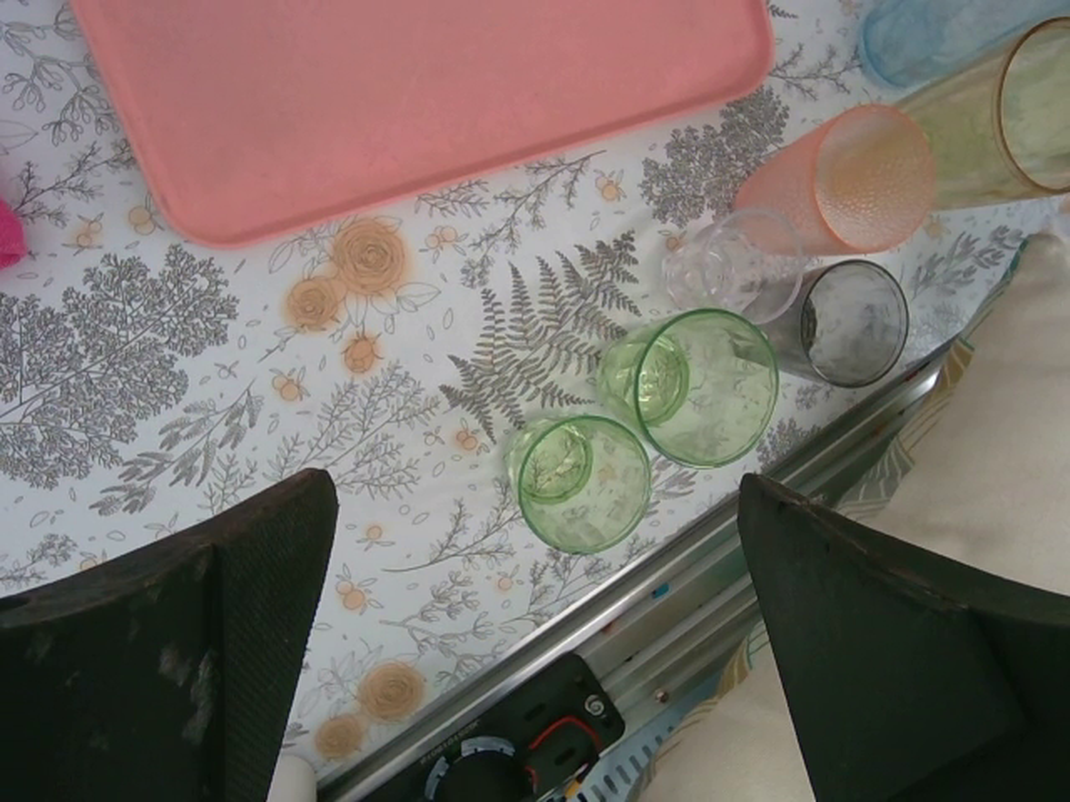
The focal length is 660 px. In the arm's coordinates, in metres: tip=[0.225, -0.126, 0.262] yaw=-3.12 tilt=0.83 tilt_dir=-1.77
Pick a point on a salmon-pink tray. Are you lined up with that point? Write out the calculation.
Salmon-pink tray: pixel (276, 116)
Spot straight below the gripper: (439, 406)
Error right in the image: about -0.090 m
Error up in the image: about 0.163 m
Image right, in the arm's axes = (cos(yaw), sin(yaw)) = (cos(-3.12), sin(-3.12)) = (-1.000, -0.022)
Image up, in the arm's axes = (-sin(yaw), cos(yaw)) = (0.022, -1.000)
Move = error right * image right + error up * image up = -0.090 * (-1.000, -0.022) + 0.163 * (0.022, -1.000) = (0.094, -0.161) m
New position = tip + move = (0.225, -0.126) + (0.094, -0.161) = (0.319, -0.287) m
Length of the move = sqrt(0.094^2 + (-0.161)^2) = 0.186 m
Lined up (within 0.02 m)? 0.186 >= 0.02, so no
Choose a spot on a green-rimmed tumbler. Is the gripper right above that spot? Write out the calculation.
Green-rimmed tumbler: pixel (692, 380)
Spot straight below the gripper: (439, 406)
Error right in the image: about 0.136 m
Error up in the image: about 0.017 m
Image right, in the arm's axes = (cos(yaw), sin(yaw)) = (cos(-3.12), sin(-3.12)) = (-1.000, -0.022)
Image up, in the arm's axes = (-sin(yaw), cos(yaw)) = (0.022, -1.000)
Move = error right * image right + error up * image up = 0.136 * (-1.000, -0.022) + 0.017 * (0.022, -1.000) = (-0.136, -0.020) m
New position = tip + move = (0.225, -0.126) + (-0.136, -0.020) = (0.089, -0.146) m
Length of the move = sqrt((-0.136)^2 + (-0.020)^2) = 0.137 m
Lined up (within 0.02 m)? 0.137 >= 0.02, so no
